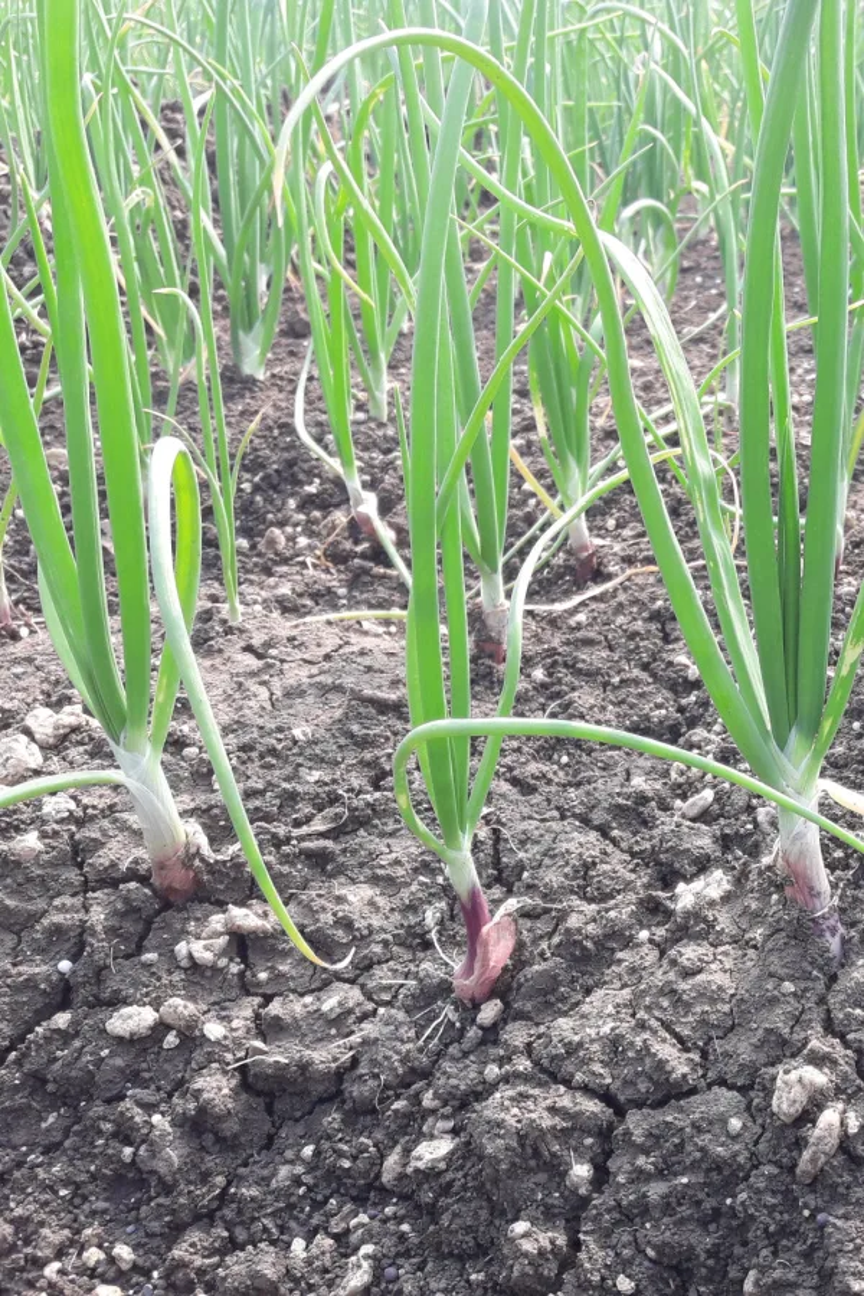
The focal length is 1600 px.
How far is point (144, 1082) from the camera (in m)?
0.442
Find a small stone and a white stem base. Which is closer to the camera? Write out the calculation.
Small stone: at (821, 1145), depth ≈ 38.3 cm
White stem base: at (160, 824), depth ≈ 46.8 cm
Compare the depths: 38.3 < 46.8
Answer: small stone
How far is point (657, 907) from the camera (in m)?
0.456
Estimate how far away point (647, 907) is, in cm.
45.6
